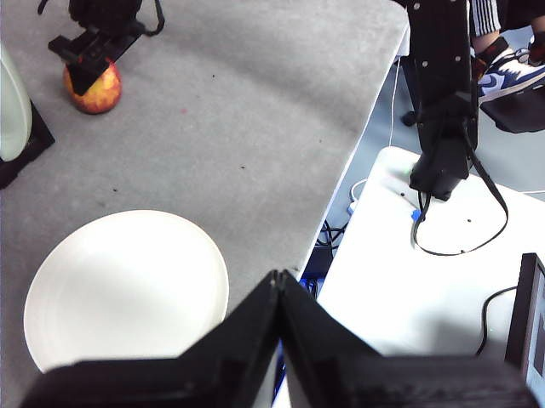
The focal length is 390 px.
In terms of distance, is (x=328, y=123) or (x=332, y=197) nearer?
(x=332, y=197)

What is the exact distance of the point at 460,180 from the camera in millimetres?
490

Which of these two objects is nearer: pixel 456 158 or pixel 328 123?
pixel 456 158

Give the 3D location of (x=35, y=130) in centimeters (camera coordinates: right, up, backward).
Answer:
(-30.2, 9.2, -48.2)

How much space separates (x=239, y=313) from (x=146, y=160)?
1.514ft

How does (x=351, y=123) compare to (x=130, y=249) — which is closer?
(x=130, y=249)

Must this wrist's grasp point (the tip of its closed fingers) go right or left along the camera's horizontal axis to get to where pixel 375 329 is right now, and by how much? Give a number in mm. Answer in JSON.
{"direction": "right", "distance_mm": 108}

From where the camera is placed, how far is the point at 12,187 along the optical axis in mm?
479

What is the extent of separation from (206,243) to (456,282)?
0.304 metres

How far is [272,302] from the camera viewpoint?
0.348 feet

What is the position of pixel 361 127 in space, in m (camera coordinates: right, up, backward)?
(0.126, 0.117, -0.590)

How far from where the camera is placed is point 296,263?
46.5 centimetres

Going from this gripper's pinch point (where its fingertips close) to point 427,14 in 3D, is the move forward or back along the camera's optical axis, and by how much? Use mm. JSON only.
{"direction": "forward", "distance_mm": 227}

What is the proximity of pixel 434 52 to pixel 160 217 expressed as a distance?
34.2 cm

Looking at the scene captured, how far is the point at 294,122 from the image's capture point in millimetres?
581

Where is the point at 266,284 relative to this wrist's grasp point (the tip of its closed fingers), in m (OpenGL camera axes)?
(-0.004, 0.003, 0.015)

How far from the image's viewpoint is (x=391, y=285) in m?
0.461

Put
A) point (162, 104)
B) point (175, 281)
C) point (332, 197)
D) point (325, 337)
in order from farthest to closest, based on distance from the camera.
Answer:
point (162, 104) → point (332, 197) → point (175, 281) → point (325, 337)

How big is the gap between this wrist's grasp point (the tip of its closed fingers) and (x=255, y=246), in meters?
0.341

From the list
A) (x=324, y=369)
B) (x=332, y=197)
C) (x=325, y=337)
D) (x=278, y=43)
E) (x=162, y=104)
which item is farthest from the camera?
(x=278, y=43)

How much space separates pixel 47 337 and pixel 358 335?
0.319 m

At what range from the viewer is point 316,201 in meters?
0.513

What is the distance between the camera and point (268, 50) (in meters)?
0.660

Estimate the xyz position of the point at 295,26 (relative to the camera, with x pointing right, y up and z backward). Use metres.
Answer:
(0.029, 0.322, -0.701)

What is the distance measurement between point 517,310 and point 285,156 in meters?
0.330

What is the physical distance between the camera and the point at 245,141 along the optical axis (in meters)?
0.553

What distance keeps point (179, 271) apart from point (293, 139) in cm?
25.1
